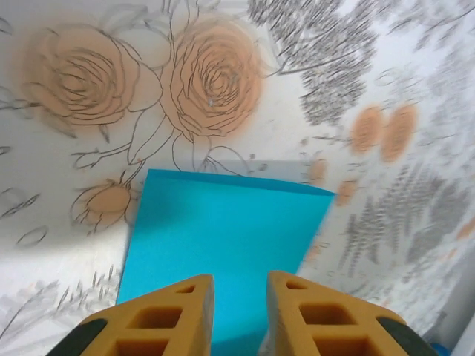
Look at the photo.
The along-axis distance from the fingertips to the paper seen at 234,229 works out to 1.5 in.
